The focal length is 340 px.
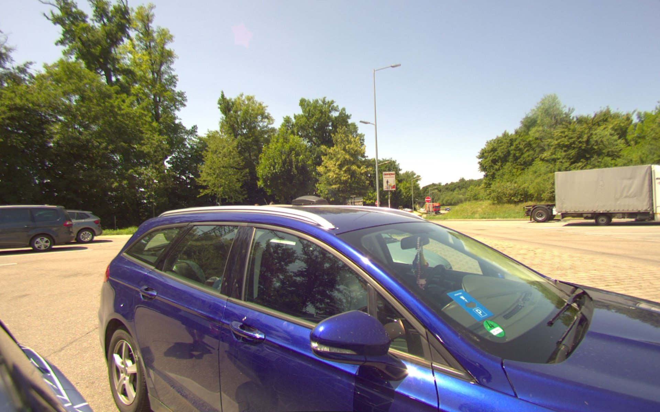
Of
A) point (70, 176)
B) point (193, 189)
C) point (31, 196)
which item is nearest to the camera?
point (31, 196)

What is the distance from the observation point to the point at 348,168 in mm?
23796

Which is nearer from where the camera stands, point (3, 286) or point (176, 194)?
point (3, 286)

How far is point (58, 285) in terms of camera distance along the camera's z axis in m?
6.93

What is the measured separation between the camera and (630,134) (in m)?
37.0

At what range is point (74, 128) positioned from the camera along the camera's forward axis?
1009 inches

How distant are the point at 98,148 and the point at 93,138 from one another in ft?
9.71

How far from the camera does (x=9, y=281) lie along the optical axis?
7.49m

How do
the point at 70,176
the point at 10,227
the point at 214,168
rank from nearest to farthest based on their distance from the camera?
the point at 10,227 < the point at 70,176 < the point at 214,168

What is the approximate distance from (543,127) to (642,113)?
923 centimetres

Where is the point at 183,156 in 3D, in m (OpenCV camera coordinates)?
(-16.30, -5.43, 39.51)

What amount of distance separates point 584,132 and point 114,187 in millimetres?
44549

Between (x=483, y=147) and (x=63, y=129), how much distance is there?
48526mm

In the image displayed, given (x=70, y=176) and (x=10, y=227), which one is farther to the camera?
(x=70, y=176)

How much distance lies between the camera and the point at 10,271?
863cm

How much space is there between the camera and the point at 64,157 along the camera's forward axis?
23.6 metres

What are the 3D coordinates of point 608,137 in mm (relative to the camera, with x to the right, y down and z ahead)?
(29577, -6822, 35794)

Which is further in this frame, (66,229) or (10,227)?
(66,229)

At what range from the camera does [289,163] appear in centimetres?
3487

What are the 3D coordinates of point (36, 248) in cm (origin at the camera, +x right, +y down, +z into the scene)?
(-1057, 154, 1256)

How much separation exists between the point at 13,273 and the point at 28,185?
57.3 ft

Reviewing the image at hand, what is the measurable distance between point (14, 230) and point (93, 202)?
16334 millimetres

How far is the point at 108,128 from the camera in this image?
2961cm
